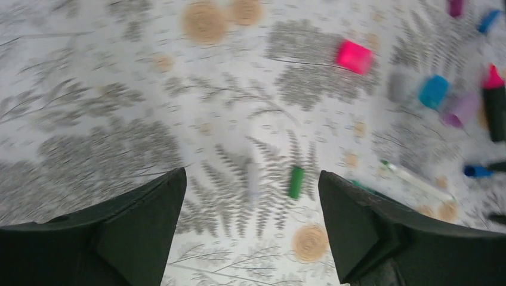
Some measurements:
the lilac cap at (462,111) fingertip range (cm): 29
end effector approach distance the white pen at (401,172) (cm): 8
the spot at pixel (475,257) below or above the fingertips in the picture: below
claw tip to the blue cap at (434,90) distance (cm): 26
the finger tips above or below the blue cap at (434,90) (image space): below
